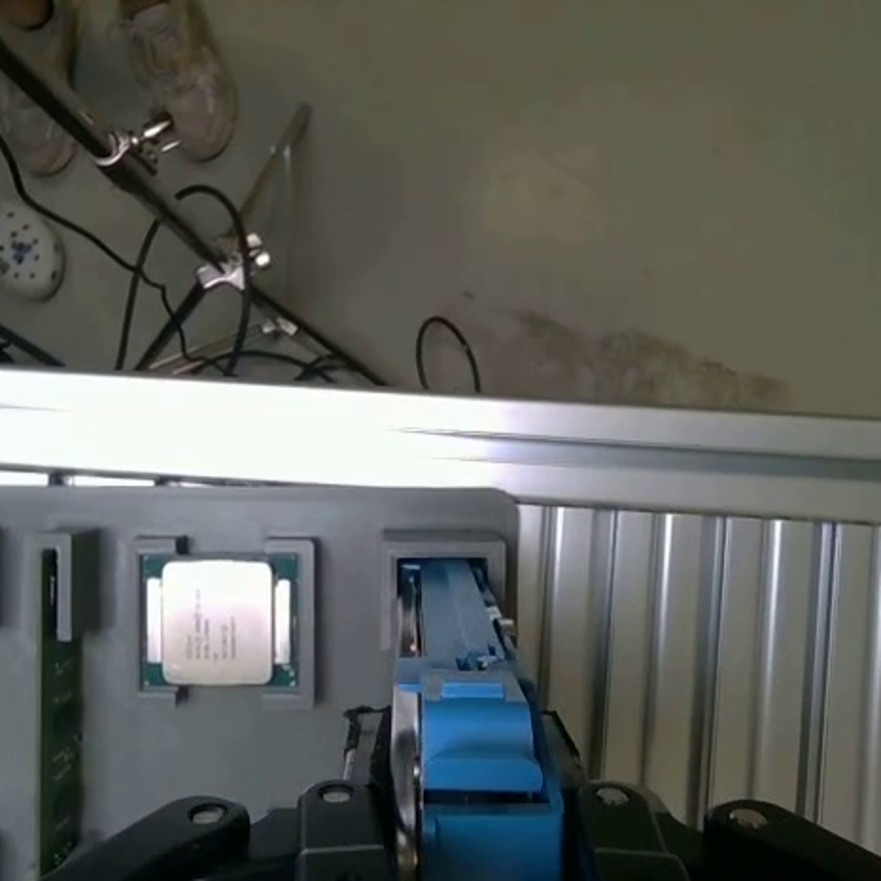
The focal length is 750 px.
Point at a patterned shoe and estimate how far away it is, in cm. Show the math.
Pixel: (178, 67)
Endpoints: (149, 90), (222, 62)
Apparent size = √((222 - 149)² + (90 - 62)²) = 78 px
True size ≈ 12.0 cm
Depth = focal length · true size / apparent size = 750 · 12.0 / 78 = 115.4 cm
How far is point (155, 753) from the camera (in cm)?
26.2
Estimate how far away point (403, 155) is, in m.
1.14
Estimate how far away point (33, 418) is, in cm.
27.3
